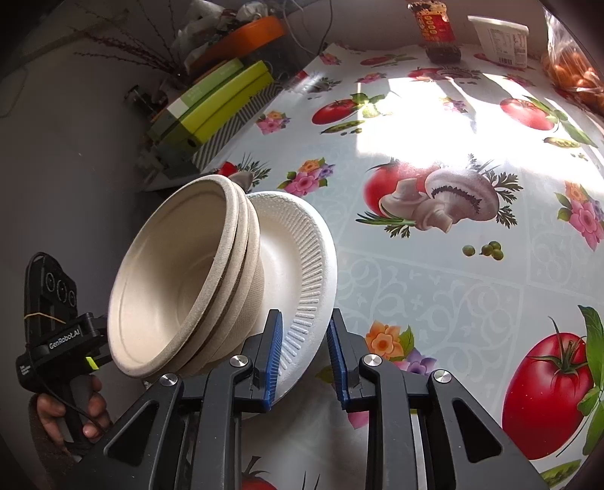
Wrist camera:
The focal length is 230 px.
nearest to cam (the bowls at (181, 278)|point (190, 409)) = Point (190, 409)
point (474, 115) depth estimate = 148 mm
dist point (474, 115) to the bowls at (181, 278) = 309 mm
